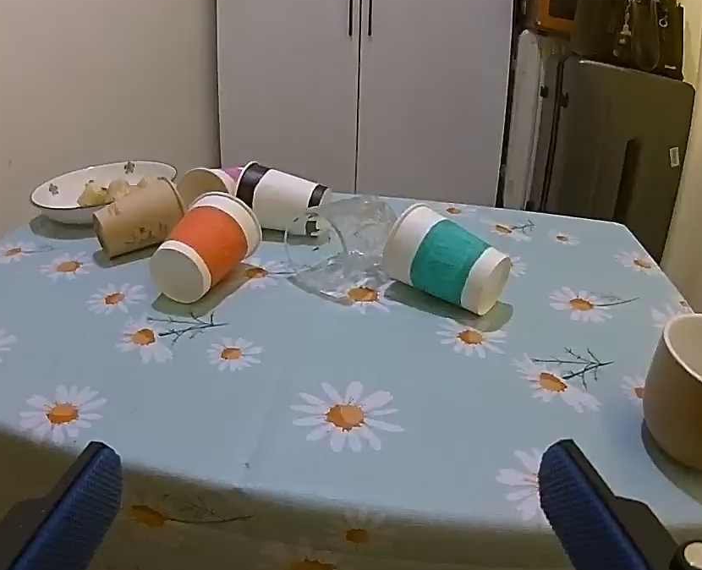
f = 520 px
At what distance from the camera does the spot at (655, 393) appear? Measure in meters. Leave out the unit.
0.274
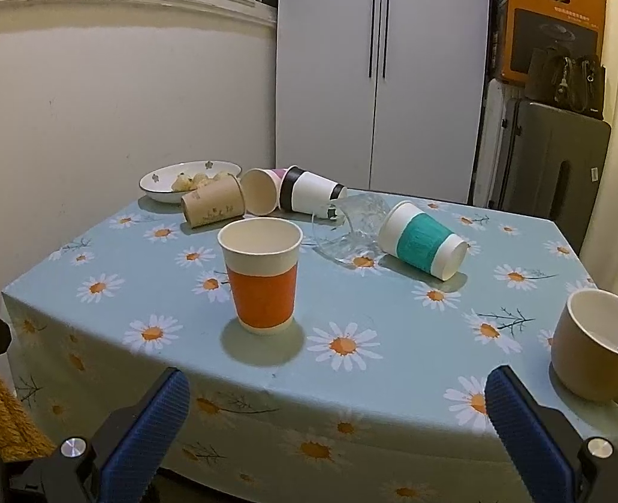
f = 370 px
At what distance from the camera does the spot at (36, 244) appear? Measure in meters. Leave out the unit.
0.670
